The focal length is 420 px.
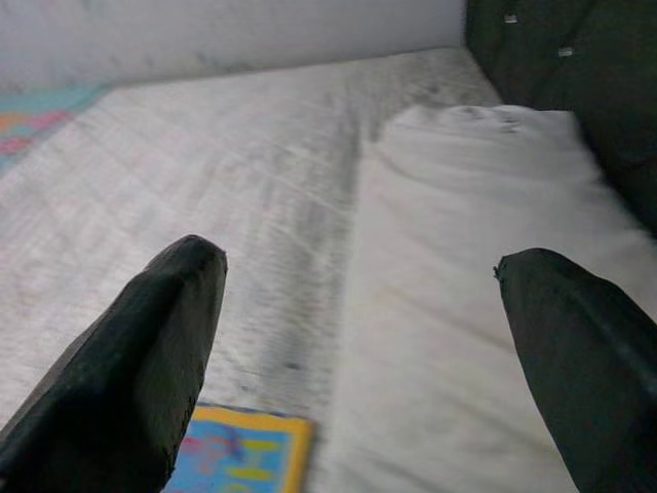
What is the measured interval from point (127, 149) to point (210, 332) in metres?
1.06

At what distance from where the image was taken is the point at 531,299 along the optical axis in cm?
8.9

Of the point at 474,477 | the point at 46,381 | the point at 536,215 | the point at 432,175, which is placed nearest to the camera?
the point at 46,381

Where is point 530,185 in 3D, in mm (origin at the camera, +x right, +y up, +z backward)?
(205, 61, -428)

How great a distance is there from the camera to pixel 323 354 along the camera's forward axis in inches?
20.04

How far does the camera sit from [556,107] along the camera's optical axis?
66.7 cm

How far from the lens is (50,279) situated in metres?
0.67

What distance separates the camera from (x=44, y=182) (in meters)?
0.94

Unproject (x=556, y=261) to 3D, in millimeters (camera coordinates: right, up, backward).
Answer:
(48, -3, -88)

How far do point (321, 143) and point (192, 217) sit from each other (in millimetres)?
324

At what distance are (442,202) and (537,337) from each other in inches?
14.40

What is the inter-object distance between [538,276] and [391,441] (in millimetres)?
262

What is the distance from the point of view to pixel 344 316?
1.407 feet

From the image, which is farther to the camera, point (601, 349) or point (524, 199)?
point (524, 199)

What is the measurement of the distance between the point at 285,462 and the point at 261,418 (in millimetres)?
55

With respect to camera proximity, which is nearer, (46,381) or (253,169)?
(46,381)

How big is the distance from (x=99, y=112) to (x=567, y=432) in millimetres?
1457

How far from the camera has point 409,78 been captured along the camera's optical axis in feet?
3.60

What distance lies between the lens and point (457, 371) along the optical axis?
0.31m

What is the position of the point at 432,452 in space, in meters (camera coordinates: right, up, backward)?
(0.072, -0.147, -0.295)

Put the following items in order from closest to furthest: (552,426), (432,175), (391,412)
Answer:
(552,426)
(391,412)
(432,175)

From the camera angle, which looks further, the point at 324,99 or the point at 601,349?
the point at 324,99

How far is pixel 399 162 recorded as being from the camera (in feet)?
1.76
